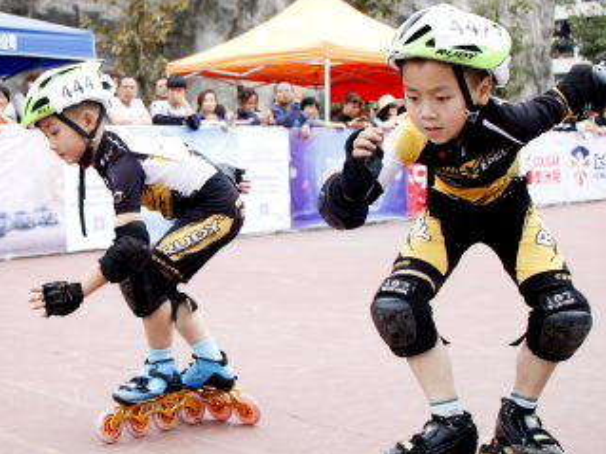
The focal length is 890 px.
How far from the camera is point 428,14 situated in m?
3.06

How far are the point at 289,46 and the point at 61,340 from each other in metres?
11.7

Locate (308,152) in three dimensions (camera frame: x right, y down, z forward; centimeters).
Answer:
(8, -121, 1450)

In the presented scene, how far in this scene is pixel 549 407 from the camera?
453cm

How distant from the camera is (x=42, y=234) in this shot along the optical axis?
1134 cm

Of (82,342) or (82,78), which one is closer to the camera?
(82,78)

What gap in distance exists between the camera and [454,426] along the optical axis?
331 cm

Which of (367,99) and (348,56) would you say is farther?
(367,99)

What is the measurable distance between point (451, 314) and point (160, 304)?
140 inches

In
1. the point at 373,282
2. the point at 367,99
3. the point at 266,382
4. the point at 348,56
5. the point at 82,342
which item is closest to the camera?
the point at 266,382

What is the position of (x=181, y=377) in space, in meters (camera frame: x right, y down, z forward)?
(-0.61, 0.75, 4.41)

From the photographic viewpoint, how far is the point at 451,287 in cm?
852

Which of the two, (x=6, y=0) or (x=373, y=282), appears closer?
(x=373, y=282)

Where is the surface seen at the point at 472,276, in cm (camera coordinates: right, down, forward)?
(171, 50, 933)

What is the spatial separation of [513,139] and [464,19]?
1.48ft

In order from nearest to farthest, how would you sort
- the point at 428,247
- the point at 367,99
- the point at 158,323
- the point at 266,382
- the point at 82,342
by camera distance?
1. the point at 428,247
2. the point at 158,323
3. the point at 266,382
4. the point at 82,342
5. the point at 367,99

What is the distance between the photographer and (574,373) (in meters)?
5.24

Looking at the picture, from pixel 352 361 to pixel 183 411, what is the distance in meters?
1.47

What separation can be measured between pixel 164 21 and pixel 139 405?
17.0 meters

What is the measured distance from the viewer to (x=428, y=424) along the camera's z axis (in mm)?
3347

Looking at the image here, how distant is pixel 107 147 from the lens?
3.94 metres

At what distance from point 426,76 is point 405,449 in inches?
51.9

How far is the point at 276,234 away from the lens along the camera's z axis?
14.0 metres
